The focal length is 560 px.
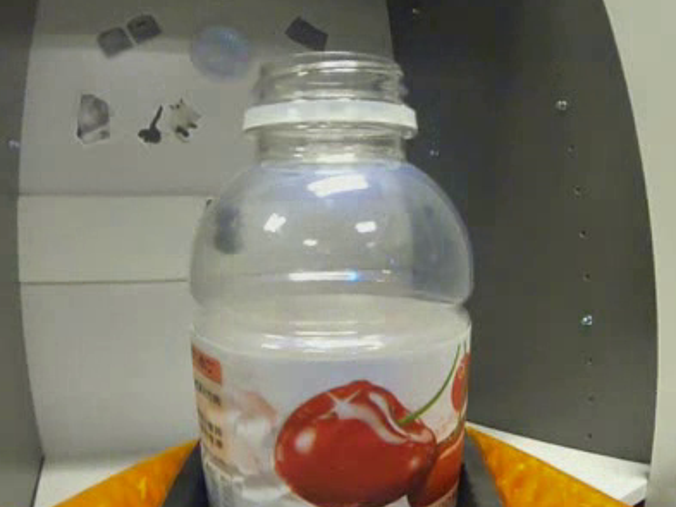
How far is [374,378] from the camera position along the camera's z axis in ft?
0.318

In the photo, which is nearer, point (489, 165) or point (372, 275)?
point (372, 275)

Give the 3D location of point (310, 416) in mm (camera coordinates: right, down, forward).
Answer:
(-5, 34, 97)

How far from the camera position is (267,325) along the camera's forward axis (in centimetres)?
10.2

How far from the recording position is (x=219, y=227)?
113mm

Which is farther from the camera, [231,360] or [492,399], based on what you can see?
[492,399]

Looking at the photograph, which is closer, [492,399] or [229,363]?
[229,363]

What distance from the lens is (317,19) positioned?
1.650ft

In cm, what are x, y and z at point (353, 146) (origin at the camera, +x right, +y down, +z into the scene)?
(0.3, -2.5, 11.0)

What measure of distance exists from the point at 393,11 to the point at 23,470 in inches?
22.50

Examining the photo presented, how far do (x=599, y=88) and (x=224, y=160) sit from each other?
0.305 meters

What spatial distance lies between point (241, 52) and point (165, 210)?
0.183 m

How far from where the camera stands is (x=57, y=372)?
1.275 feet

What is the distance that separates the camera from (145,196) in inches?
16.72

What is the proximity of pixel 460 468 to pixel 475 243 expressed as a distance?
331mm

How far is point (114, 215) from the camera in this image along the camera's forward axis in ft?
1.353

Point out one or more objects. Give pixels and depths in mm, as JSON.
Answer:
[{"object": "bottle", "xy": [331, 375], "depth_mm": 96}]

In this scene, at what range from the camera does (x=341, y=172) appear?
0.355 ft
